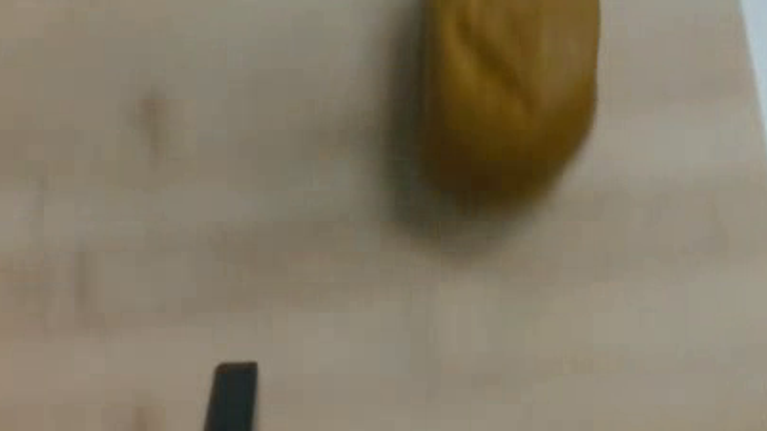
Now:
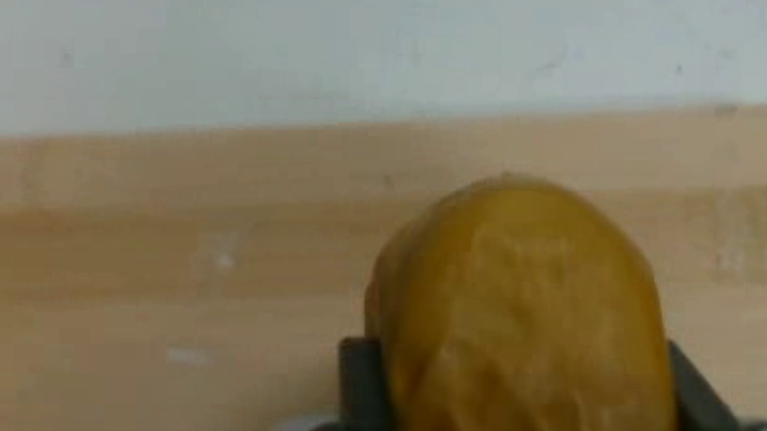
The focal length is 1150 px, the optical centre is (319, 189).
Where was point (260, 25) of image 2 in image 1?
out of view
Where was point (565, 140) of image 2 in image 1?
out of view
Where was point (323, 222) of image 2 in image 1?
out of view
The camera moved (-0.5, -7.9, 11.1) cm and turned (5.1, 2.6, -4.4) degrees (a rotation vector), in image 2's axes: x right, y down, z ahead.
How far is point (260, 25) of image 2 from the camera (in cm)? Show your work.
In image 1: out of view, so can't triangulate
Estimated depth ≈ 31.8 cm
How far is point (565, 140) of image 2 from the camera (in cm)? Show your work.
In image 1: out of view, so can't triangulate
Estimated depth ≈ 29.4 cm
